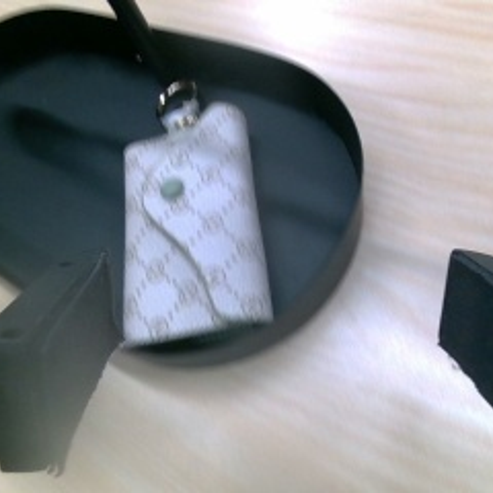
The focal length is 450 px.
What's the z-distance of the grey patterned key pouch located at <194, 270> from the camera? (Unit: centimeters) 17.5
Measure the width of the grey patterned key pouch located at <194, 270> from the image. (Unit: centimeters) 5.7
